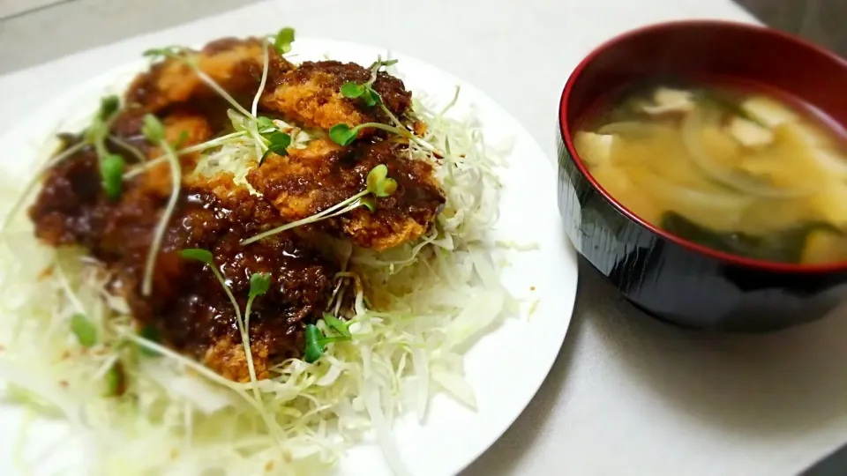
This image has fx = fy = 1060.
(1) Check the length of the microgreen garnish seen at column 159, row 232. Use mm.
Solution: 55
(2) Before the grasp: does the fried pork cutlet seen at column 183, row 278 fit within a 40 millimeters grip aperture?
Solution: No
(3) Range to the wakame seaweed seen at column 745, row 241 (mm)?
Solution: 393
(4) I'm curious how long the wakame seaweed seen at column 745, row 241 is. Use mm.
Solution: 66
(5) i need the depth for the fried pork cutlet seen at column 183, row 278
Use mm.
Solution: 347
